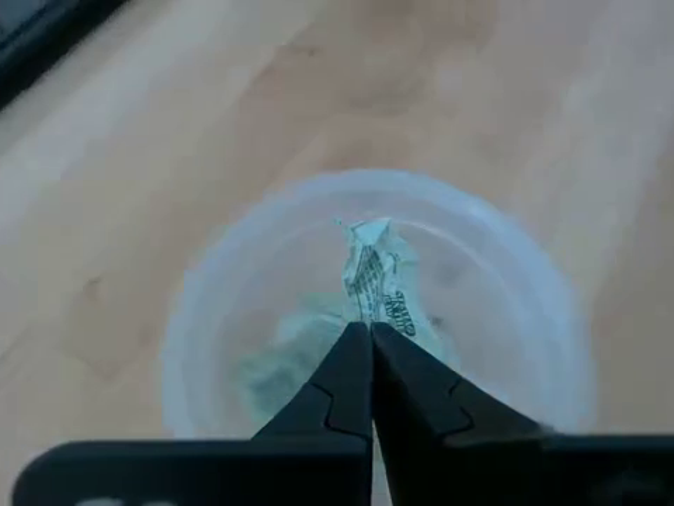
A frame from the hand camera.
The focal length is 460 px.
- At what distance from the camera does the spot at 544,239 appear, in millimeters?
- 185 millimetres
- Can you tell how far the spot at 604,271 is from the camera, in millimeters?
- 177 millimetres
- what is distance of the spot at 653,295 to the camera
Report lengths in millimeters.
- 172 millimetres
